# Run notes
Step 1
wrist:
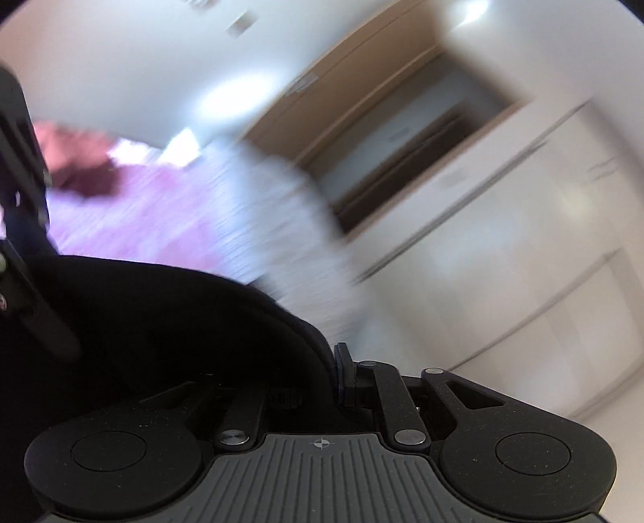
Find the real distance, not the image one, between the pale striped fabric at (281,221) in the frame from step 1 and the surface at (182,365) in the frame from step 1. 1.02 m
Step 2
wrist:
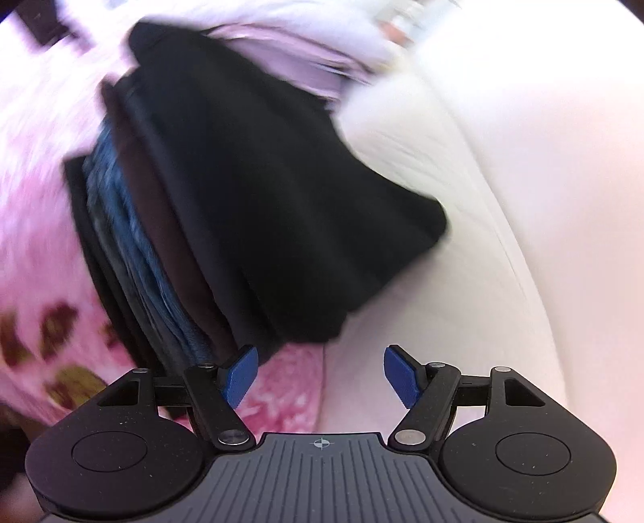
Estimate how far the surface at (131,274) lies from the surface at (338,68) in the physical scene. 0.86 m
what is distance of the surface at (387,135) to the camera 0.68 m
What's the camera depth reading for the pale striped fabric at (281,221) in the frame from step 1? 1.08 m
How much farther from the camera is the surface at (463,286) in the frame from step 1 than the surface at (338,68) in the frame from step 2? 1.03 m
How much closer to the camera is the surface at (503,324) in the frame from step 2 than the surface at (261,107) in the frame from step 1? 1.64 m
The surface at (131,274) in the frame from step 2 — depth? 0.26 m
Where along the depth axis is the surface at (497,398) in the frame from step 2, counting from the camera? 0.07 m
